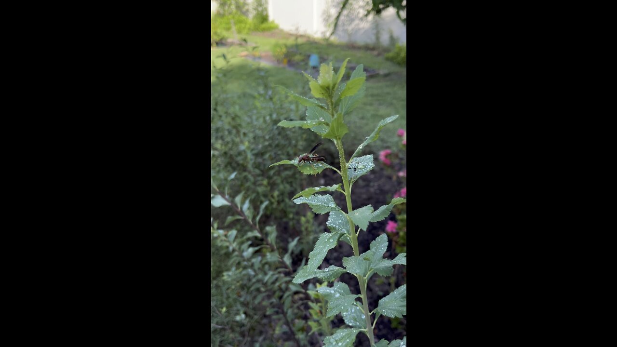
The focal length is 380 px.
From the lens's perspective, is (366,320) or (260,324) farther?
(260,324)

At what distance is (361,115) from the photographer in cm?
495

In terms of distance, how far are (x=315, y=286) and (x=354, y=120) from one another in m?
2.84

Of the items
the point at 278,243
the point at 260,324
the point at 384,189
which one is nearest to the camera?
the point at 260,324

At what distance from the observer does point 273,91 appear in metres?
3.38

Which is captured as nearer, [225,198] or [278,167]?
[225,198]

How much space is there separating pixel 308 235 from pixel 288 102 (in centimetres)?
139

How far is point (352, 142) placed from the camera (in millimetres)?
4402

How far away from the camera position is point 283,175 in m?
2.86

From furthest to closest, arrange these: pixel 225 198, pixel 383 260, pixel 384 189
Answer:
1. pixel 384 189
2. pixel 225 198
3. pixel 383 260

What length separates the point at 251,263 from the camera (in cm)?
191

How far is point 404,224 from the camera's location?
2537 mm

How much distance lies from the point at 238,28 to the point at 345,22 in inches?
76.2

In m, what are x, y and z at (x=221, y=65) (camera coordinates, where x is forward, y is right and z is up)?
(5.84, -1.33, 1.65)

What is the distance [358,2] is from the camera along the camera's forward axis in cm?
689

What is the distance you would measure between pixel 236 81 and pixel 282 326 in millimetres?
3890

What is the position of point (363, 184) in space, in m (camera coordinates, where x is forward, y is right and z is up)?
(3.97, 0.57, -0.12)

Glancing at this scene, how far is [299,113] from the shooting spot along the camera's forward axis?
3195 mm

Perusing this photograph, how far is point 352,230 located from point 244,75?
4.56 metres

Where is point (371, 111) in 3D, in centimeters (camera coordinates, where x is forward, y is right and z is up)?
(511, 84, 83)

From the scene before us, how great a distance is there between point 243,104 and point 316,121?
3.20m

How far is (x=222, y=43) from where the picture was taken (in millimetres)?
6242

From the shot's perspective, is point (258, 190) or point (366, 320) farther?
point (258, 190)
